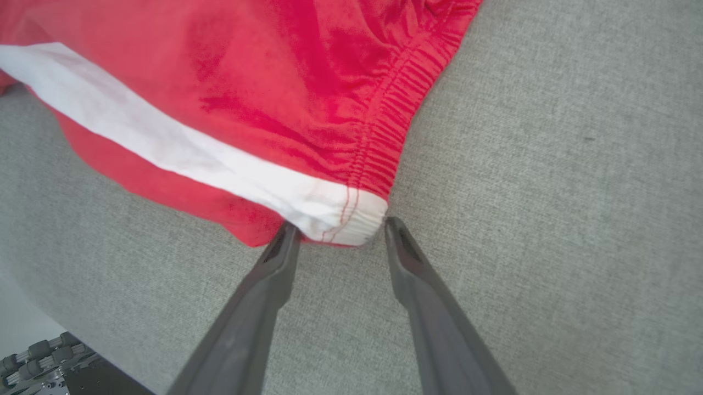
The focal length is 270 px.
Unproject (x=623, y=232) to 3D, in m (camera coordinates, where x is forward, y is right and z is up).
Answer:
(0.102, 0.107, -0.014)

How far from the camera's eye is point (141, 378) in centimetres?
12.3

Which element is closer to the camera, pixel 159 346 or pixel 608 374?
pixel 608 374

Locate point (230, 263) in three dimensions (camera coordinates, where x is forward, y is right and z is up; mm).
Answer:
(122, -54, -31)

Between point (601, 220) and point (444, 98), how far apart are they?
8.0 centimetres

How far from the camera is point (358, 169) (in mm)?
98

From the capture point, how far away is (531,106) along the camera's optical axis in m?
0.113

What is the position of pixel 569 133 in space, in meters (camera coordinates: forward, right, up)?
(0.110, 0.091, 0.026)

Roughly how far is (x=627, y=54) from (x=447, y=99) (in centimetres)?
8.6

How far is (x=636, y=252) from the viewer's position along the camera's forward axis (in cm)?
10.0

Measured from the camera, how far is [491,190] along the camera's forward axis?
0.110m

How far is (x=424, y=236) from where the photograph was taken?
111 mm

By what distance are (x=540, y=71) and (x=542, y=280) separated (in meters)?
0.089

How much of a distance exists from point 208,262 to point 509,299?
13.0cm

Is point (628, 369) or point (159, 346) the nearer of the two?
point (628, 369)

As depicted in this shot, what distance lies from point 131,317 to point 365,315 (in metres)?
0.114

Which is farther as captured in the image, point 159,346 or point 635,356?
point 159,346

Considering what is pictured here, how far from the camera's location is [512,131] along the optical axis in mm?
112

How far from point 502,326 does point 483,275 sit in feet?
0.066

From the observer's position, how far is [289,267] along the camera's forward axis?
82mm

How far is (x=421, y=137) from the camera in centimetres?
11.6
